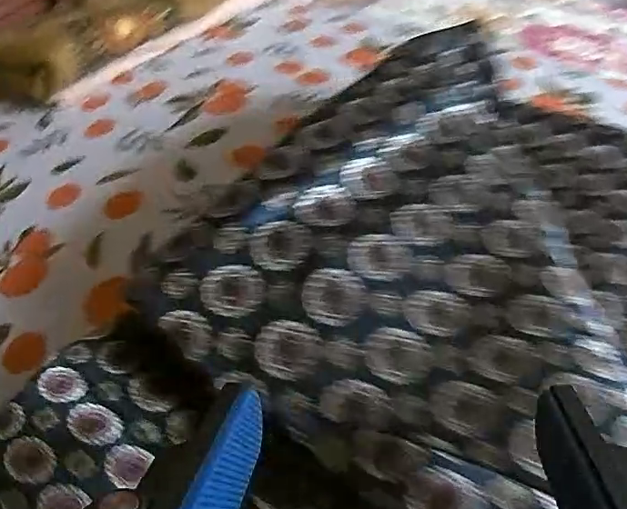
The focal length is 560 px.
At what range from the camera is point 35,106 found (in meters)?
0.39

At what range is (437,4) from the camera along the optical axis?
1216 mm

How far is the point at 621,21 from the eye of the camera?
1183mm

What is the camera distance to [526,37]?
1.12m

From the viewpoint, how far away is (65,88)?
1.298ft

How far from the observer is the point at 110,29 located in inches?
16.10

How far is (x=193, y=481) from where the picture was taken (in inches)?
3.45

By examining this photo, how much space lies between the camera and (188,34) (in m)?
0.46
